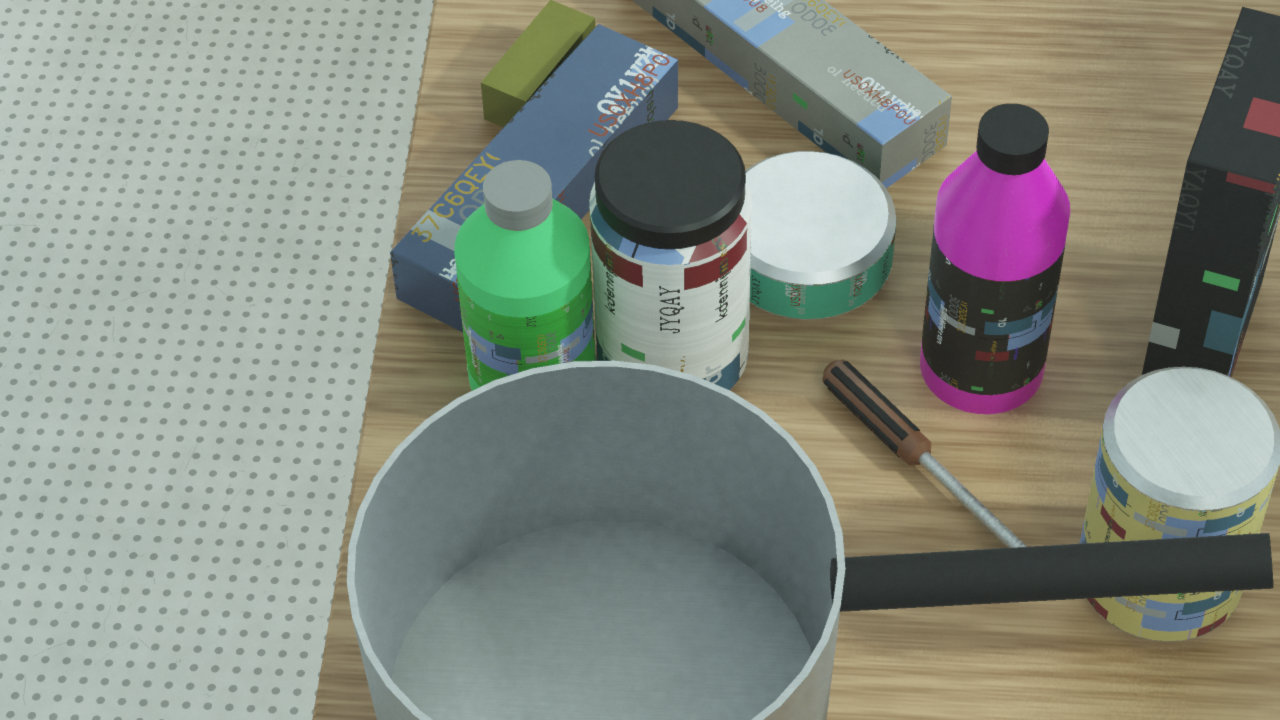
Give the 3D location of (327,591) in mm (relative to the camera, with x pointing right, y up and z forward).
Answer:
(-239, -177, 2054)

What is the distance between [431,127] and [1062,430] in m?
0.36

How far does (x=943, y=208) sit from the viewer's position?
3.880 feet

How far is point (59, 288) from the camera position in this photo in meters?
2.24

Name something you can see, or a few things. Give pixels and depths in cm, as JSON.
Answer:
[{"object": "screwdriver", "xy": [904, 438], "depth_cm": 123.4}, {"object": "can", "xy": [817, 235], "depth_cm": 128.4}]

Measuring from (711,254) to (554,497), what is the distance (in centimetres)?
13.2

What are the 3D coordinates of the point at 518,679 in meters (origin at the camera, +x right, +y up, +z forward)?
(-0.053, -0.140, 1.172)

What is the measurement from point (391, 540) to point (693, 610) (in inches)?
5.72

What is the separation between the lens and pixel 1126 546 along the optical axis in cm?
105.2

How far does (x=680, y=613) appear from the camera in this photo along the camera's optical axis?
1.19m

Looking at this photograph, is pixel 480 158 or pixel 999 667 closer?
pixel 999 667

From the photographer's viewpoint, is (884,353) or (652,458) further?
(884,353)

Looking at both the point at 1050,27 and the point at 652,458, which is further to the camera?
the point at 1050,27

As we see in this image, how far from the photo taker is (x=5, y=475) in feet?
6.98

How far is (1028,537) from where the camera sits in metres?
1.22

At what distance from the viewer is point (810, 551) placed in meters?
1.14

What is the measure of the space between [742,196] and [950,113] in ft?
0.78

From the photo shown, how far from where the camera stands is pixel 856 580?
1069mm
